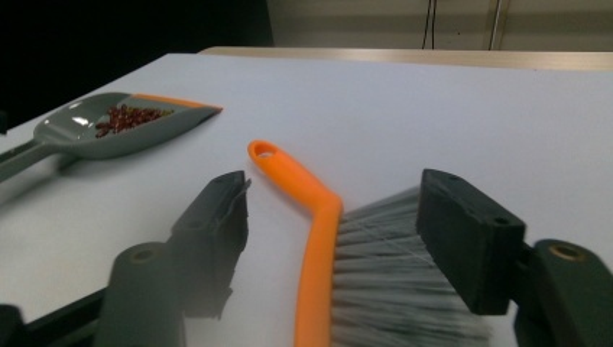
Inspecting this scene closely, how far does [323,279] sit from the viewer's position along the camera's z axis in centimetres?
15.5

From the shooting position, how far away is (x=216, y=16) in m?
1.06

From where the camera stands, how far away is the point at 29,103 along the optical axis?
27.48 inches

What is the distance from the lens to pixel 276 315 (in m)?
0.15

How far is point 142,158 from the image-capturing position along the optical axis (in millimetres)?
304

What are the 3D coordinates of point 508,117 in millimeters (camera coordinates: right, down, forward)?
(162, -45, 249)

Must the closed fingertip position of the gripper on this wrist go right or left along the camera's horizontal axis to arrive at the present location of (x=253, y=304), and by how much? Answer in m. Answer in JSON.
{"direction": "left", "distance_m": 0.036}

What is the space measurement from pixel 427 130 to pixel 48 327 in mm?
253

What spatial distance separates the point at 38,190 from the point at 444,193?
35.6cm

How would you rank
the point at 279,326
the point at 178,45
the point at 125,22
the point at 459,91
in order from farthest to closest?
the point at 178,45 → the point at 125,22 → the point at 459,91 → the point at 279,326

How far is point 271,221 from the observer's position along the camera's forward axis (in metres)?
0.20

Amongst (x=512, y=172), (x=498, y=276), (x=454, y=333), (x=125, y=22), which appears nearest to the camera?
(x=498, y=276)

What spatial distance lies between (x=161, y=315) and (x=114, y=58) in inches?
38.03

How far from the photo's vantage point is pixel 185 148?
30.4 cm

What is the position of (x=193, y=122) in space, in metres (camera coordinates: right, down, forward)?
(-0.120, -0.055, 0.334)

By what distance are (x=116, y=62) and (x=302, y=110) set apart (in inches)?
29.40

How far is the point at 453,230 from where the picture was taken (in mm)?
80

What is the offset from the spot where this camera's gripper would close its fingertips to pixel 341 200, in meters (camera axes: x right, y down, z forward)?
(0.015, 0.009, 0.095)

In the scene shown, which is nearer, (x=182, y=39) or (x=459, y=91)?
(x=459, y=91)

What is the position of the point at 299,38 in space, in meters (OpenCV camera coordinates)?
(-0.027, -0.696, 1.606)

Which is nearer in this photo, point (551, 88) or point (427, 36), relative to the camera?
point (551, 88)

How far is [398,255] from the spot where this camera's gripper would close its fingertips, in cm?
7.6

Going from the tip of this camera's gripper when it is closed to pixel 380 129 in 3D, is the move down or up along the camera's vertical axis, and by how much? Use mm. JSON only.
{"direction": "up", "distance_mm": 46}

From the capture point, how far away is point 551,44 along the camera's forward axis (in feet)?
3.67

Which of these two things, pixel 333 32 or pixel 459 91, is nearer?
pixel 459 91

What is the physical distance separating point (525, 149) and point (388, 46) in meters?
1.33

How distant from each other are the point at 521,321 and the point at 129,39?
1021 mm
